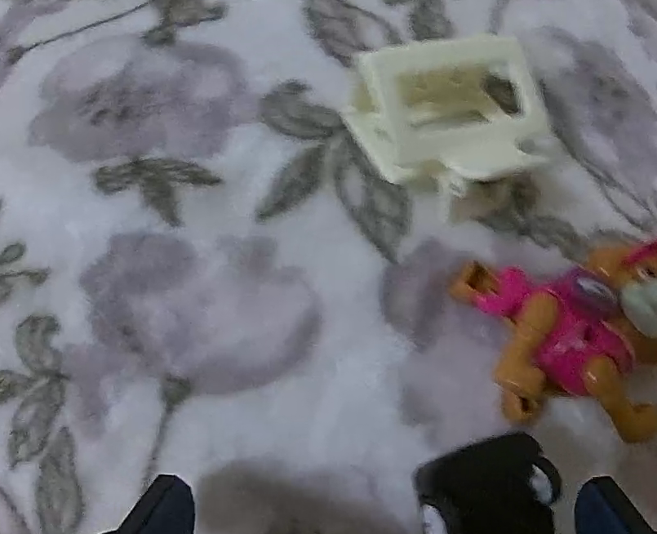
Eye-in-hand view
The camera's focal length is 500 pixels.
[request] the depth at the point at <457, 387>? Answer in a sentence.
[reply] In camera coordinates, the point at <457, 387> has a depth of 13.2 cm.
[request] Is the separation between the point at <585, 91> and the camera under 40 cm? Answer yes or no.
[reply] yes
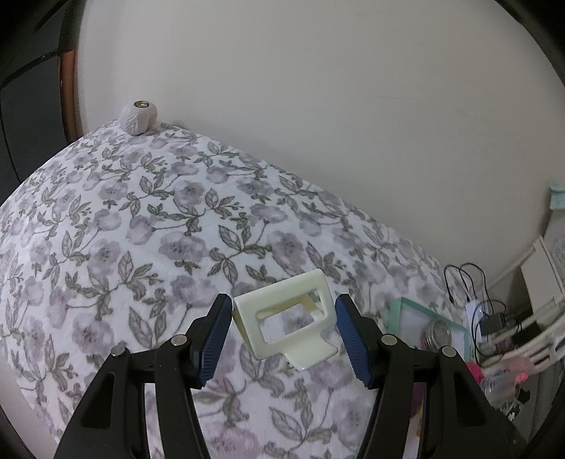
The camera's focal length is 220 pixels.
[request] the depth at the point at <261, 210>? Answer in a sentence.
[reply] In camera coordinates, the point at <261, 210> has a depth of 39.5 cm.
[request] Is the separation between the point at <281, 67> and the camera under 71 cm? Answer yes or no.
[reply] yes
